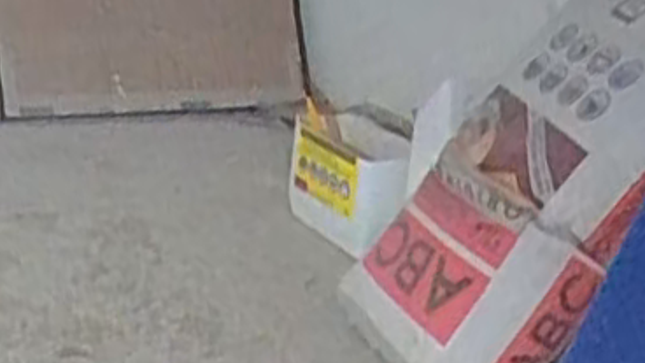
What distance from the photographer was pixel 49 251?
1432 mm

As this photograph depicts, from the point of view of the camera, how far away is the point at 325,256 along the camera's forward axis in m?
1.40

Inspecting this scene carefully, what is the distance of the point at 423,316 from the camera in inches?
44.54

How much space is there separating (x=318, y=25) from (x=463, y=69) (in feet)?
3.08

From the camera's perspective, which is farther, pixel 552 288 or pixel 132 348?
pixel 132 348

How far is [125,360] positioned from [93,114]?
2.873 feet

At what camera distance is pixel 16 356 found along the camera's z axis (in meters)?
1.15

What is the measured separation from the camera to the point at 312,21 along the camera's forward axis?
2298 mm

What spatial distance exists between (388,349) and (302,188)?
367mm

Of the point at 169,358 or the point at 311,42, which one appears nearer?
the point at 169,358

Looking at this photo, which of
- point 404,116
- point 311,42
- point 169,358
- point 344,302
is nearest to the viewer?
point 169,358

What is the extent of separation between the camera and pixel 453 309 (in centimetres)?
111.1

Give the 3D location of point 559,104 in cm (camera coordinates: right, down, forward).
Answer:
(24.0, -7.7, 114.2)

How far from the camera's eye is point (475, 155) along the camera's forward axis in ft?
3.88

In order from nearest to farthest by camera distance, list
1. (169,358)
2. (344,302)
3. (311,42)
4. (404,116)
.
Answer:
(169,358) → (344,302) → (404,116) → (311,42)

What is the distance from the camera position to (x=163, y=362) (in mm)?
1179

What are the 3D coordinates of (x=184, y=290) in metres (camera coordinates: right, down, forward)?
(-0.173, 0.136, 1.364)

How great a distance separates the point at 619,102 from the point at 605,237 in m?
0.13

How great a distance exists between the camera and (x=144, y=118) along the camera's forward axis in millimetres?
2034

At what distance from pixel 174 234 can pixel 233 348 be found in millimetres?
376

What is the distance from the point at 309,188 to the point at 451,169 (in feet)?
1.12

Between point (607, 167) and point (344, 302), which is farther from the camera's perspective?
point (344, 302)

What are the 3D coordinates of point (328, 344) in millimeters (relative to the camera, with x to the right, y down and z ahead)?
(7, 187, 1252)
